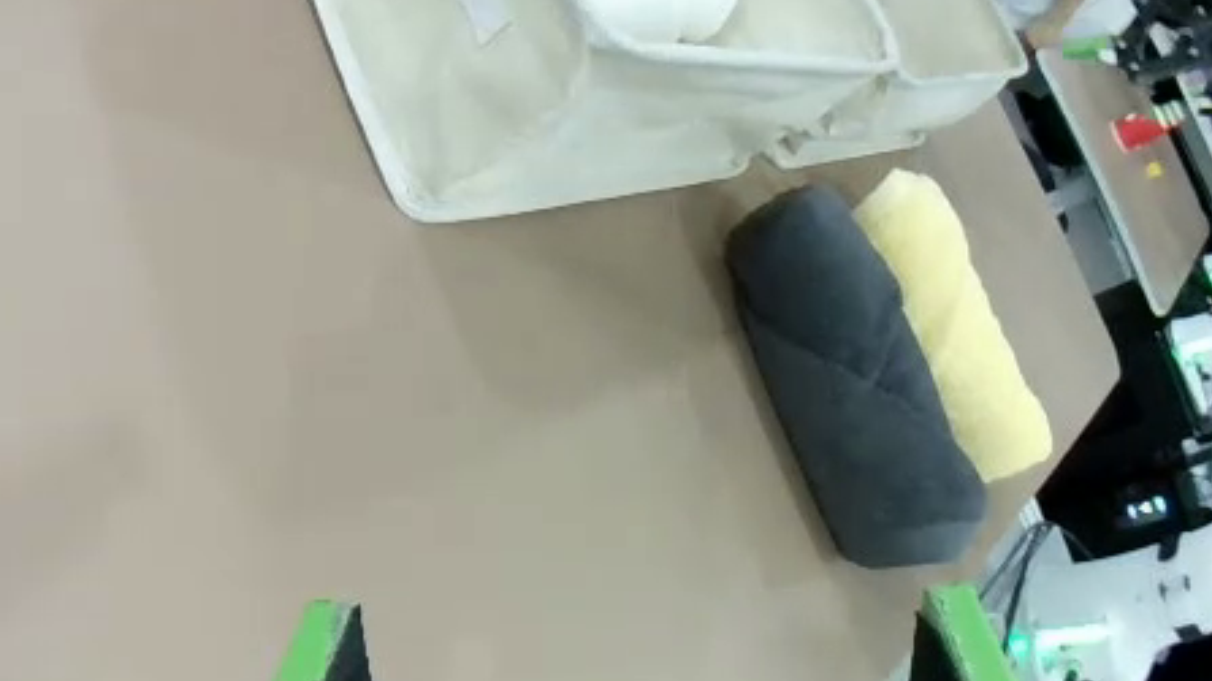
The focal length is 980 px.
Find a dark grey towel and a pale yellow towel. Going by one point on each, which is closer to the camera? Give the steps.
Dark grey towel: pixel (836, 351), depth ≈ 51.8 cm
Pale yellow towel: pixel (909, 221), depth ≈ 64.1 cm
Compare the depths: 51.8 < 64.1
Closer to the camera: dark grey towel
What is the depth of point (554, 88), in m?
0.370
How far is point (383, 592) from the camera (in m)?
0.354
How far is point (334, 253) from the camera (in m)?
0.393
